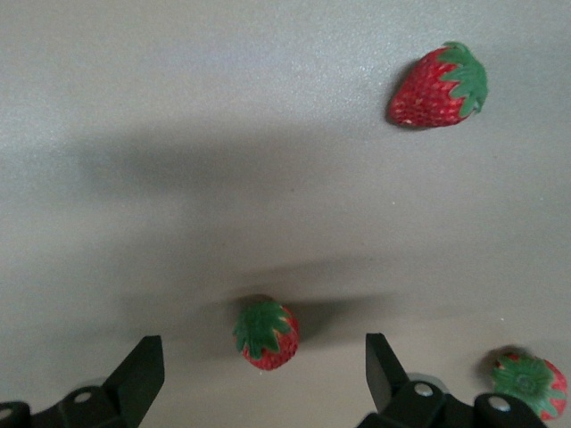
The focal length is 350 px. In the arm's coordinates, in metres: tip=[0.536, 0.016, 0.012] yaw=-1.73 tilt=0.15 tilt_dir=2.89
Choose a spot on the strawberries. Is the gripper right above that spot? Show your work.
Strawberries: pixel (267, 333)
Where the gripper would land: (265, 340)
Offset right in the image ≈ 0.002 m
Offset up in the image ≈ 0.006 m
Image right, in the arm's axes = (cos(yaw), sin(yaw)) = (cos(-1.73), sin(-1.73)) = (-0.159, -0.987)
Image up, in the arm's axes = (-sin(yaw), cos(yaw)) = (0.987, -0.159)
Move = offset right × image right + offset up × image up = 0.002 × (-0.159, -0.987) + 0.006 × (0.987, -0.159) = (0.006, -0.003) m
New position = tip + move = (0.536, 0.016) + (0.006, -0.003) = (0.542, 0.013) m
Distance to move = √(0.006² + (-0.003)²) = 0.007 m
Lined up (within 0.02 m)? 0.007 < 0.02, so yes
